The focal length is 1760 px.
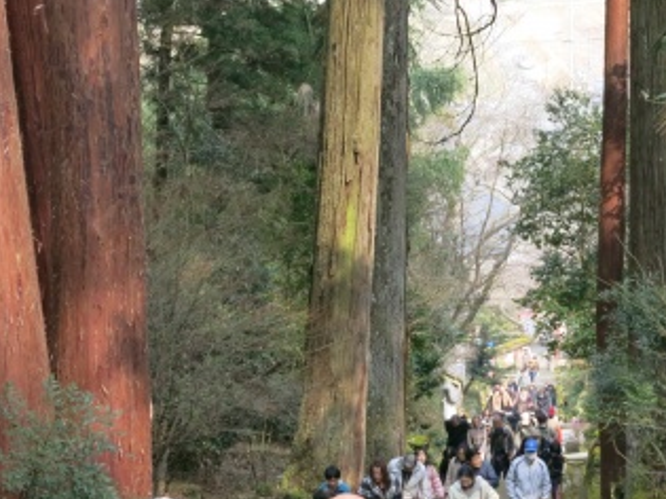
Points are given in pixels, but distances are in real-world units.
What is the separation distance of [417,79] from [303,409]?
33383 millimetres

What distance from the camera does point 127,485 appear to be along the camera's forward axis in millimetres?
12002

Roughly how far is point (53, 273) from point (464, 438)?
16482 mm

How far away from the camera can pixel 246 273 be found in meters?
25.8

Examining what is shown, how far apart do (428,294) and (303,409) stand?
23113 mm

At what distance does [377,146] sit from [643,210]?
3773mm

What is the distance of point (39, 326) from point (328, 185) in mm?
8512

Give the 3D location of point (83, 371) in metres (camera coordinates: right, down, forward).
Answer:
(-1.71, 0.83, 12.14)

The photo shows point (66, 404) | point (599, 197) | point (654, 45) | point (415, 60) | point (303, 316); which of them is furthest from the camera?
point (415, 60)

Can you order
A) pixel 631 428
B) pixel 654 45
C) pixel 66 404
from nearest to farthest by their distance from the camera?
pixel 66 404, pixel 631 428, pixel 654 45

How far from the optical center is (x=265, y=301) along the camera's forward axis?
26032 millimetres

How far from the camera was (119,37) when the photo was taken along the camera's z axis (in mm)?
12247

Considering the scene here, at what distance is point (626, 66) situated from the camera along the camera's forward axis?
1192 inches

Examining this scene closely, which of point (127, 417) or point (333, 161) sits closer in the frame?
point (127, 417)

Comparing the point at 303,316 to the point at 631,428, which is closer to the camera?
the point at 631,428

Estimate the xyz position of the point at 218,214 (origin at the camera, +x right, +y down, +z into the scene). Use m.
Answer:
(-1.75, -0.53, 26.92)

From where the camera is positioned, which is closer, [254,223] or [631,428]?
[631,428]

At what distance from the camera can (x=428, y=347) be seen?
3986 centimetres

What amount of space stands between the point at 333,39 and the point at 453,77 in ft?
116

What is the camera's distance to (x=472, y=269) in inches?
2658

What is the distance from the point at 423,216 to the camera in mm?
54039

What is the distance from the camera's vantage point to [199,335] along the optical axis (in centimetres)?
2229

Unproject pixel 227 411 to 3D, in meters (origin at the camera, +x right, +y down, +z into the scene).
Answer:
(-1.40, 2.14, 23.38)
